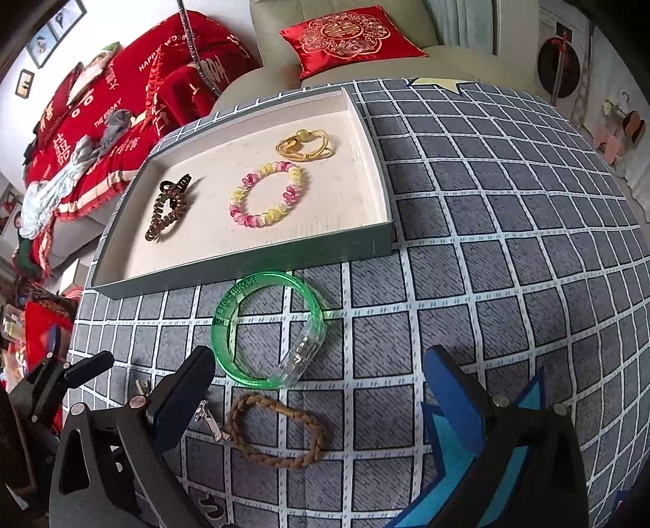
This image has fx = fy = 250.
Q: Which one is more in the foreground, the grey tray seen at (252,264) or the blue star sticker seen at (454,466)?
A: That's the blue star sticker.
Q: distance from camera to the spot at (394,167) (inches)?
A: It's about 7.6 inches away.
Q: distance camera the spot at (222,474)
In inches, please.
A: That's 4.7 inches.
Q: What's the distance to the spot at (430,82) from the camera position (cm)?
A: It's roughly 26.1 centimeters from the lens.
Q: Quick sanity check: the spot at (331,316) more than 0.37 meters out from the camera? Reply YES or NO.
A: NO
